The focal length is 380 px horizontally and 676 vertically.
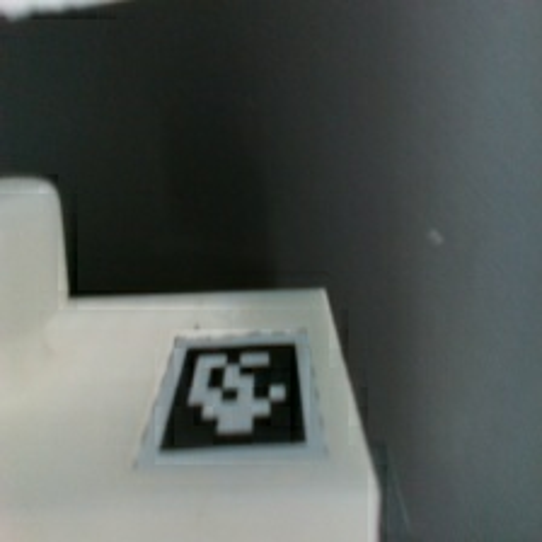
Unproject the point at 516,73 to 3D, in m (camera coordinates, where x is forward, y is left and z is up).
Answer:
(0.097, -0.061, 0.027)

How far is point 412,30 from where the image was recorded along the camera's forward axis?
92mm

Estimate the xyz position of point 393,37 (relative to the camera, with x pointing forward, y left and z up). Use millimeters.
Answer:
(92, -28, 31)

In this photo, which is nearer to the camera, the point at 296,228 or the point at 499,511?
the point at 296,228

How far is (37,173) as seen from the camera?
0.09 metres

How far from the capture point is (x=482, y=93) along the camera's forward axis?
0.317 feet

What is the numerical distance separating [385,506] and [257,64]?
0.08m

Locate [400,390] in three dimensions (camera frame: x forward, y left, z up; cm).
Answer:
(10.8, -3.5, -2.0)

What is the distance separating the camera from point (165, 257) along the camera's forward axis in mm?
95

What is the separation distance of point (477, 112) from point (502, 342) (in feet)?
0.12

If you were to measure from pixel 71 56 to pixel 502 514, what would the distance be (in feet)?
0.46

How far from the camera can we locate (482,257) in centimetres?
10.4

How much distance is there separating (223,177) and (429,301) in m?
0.06

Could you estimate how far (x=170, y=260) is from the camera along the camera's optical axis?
0.10 metres

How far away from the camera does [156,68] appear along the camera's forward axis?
3.46 inches

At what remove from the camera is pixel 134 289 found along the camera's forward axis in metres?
0.10

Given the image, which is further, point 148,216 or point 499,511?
point 499,511

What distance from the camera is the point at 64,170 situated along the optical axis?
90mm

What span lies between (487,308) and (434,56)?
0.139ft

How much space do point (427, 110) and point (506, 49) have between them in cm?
2.1

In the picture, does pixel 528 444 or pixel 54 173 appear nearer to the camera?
pixel 54 173
